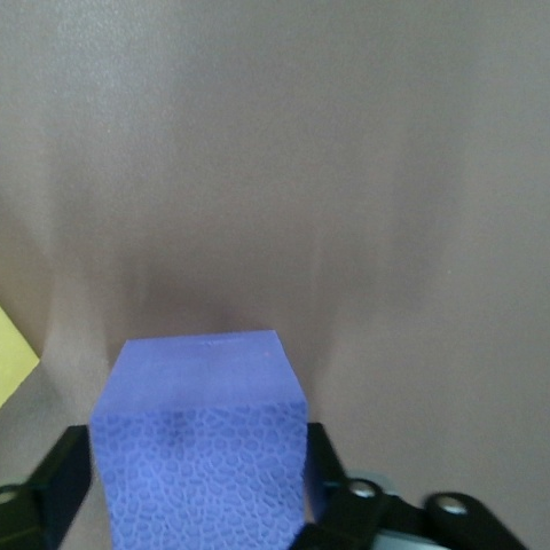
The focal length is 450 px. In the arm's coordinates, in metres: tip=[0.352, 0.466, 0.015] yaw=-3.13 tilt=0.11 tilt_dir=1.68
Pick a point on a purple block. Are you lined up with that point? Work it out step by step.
Purple block: pixel (197, 441)
Where the gripper would land: (195, 438)
Error right in the image ~ 0.003 m
Error up in the image ~ 0.025 m
Image right, in the arm's axes = (cos(yaw), sin(yaw)) = (cos(-3.13), sin(-3.13)) = (-1.000, -0.012)
Image up, in the arm's axes = (-sin(yaw), cos(yaw)) = (0.012, -1.000)
Move = error right * image right + error up * image up = 0.003 * (-1.000, -0.012) + 0.025 * (0.012, -1.000) = (-0.003, -0.025) m
Target = tip + move = (0.352, 0.466) + (-0.003, -0.025) = (0.349, 0.441) m
Distance to move = sqrt((-0.003)**2 + (-0.025)**2) = 0.025 m
Lined up (within 0.02 m)? 0.025 >= 0.02, so no
